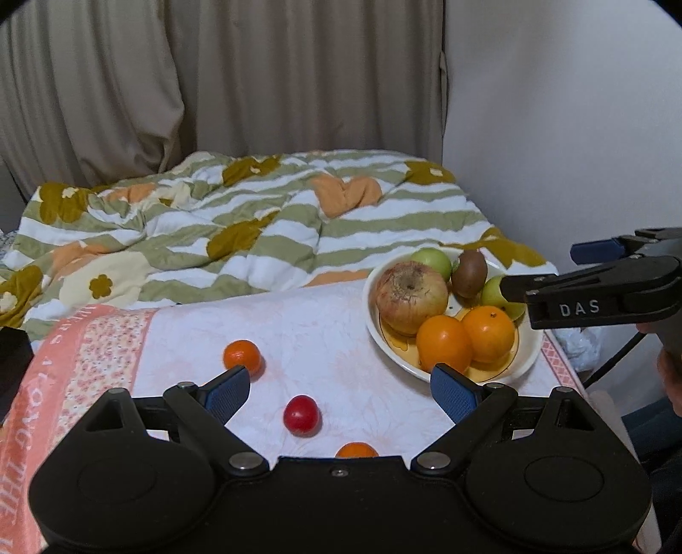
How far would I have to move to get from the cream bowl located at (531, 356) to the striped floral quilt located at (256, 230) in a straight line?
A. 32.2 cm
B. 65.6 cm
B. 65.6 cm
Tell me which of the cream bowl located at (531, 356) and the brown kiwi located at (469, 273) sits nearer to the lens.
A. the brown kiwi
B. the cream bowl
B. the cream bowl
What's the z-distance of the striped floral quilt located at (256, 230) from the camera?
A. 74.6 cm
B. 146.7 cm
A. 74.6 cm
If you stretched a string from the white wall located at (576, 128) straight to the red cherry tomato located at (301, 416), how long would it be?
A. 186.7 cm
B. 397.7 cm
C. 87.6 cm
C. 87.6 cm
Could you check which is nearer to the camera, the big apple located at (411, 296) or the red cherry tomato located at (301, 416)?
A. the big apple
B. the red cherry tomato
B. the red cherry tomato
